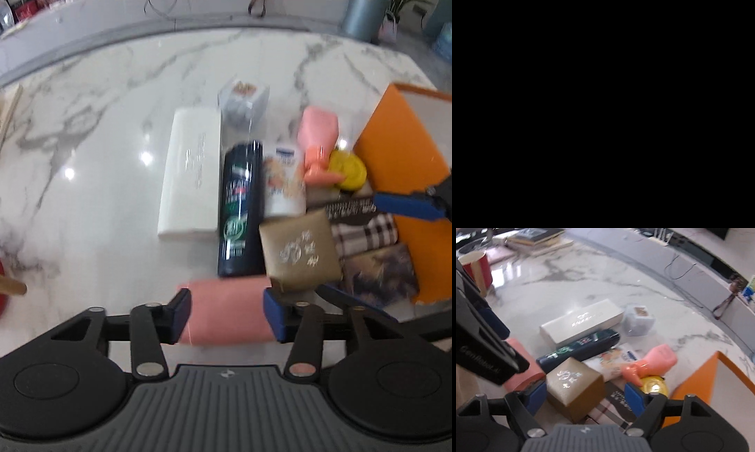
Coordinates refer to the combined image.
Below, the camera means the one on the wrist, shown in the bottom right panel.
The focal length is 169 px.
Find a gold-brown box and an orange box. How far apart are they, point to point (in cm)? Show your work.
Gold-brown box: pixel (574, 387), depth: about 18.3 cm
Orange box: pixel (723, 387), depth: about 19.0 cm
Difference in the image plane: about 22.7 cm
Depth difference = 19.0 - 18.3 = 0.7 cm
Total distance = sqrt(difference in the image plane^2 + depth difference^2) = sqrt(22.7^2 + 0.7^2) = 22.7 cm
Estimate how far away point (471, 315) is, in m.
0.082
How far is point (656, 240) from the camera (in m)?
1.384
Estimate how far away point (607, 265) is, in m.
0.526
